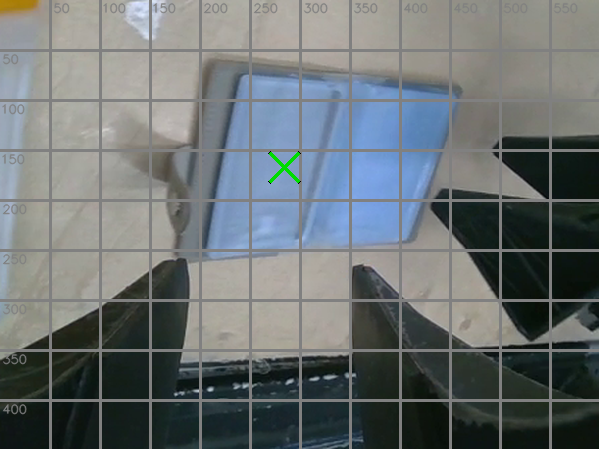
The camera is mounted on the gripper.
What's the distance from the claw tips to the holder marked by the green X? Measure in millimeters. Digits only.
143
